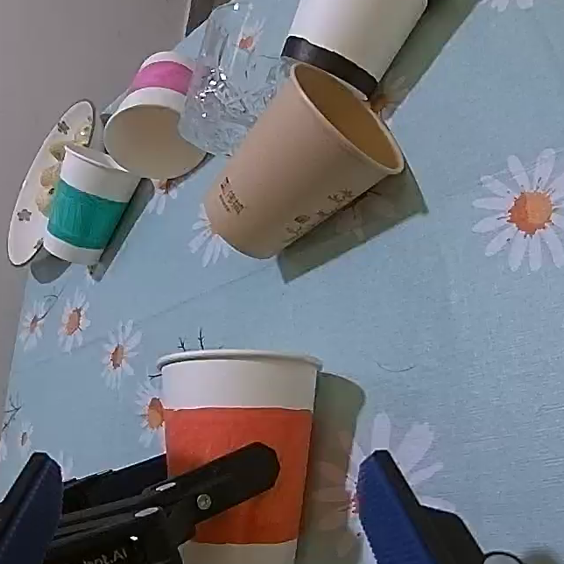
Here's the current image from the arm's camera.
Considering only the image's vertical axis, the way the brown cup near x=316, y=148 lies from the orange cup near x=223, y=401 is up.
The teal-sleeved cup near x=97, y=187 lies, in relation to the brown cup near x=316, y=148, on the left side of it in the image.
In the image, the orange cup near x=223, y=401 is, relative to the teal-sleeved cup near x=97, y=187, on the right.
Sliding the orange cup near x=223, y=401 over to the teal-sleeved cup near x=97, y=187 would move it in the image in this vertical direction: up.
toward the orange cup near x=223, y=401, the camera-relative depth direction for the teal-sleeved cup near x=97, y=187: closer
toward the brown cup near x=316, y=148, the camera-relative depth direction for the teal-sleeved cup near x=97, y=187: closer
